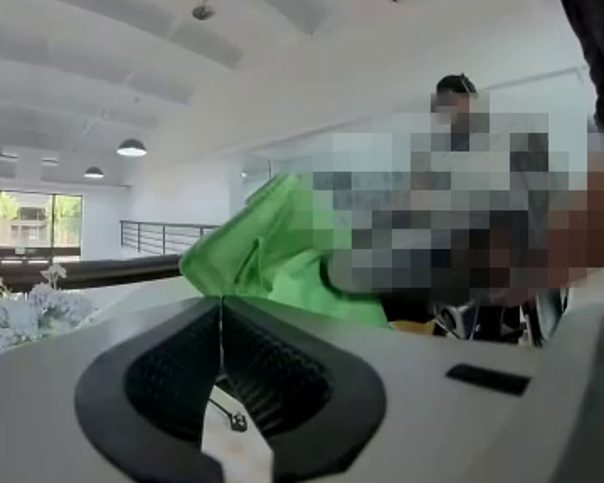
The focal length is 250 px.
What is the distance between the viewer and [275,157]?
16.295 feet

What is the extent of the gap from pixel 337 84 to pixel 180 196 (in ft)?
11.573

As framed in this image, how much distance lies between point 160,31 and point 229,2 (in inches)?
39.95

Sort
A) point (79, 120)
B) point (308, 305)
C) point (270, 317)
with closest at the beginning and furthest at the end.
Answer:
point (270, 317)
point (308, 305)
point (79, 120)

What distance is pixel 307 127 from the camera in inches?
118.30

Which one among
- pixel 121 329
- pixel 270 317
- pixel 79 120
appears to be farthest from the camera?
pixel 79 120

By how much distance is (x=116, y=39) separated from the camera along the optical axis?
2.063m

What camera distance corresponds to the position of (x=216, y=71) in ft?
11.117

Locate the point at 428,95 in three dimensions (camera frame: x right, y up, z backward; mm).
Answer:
(1350, 1357, -2300)

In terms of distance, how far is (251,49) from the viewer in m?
3.056

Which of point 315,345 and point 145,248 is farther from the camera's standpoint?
point 145,248

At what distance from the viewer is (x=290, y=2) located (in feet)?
7.210

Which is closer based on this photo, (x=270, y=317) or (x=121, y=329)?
(x=121, y=329)

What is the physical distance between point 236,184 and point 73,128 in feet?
12.580

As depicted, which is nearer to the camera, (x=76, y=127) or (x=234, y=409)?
(x=234, y=409)

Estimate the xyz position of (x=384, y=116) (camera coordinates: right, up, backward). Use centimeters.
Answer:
(93.8, 126.2, -256.3)

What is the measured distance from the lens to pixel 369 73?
8.272 ft

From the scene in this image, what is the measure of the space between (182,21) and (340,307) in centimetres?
372.0

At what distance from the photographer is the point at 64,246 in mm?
4526

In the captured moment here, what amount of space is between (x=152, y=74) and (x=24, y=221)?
187.43 inches

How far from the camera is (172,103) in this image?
151.34 inches

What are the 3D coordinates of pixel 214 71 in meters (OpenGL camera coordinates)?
(-1.313, 2.784, -3.380)

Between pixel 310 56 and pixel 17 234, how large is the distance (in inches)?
284.37
